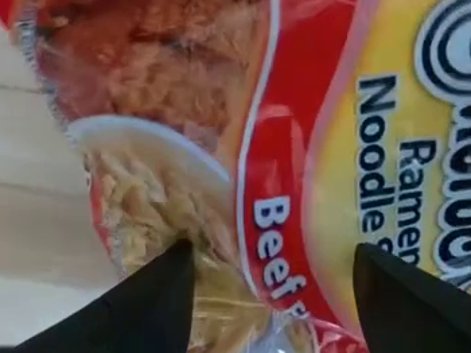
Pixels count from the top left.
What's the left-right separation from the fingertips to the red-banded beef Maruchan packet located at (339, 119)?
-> 1.2 cm to the right
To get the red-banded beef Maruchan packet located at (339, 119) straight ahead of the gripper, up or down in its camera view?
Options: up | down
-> up
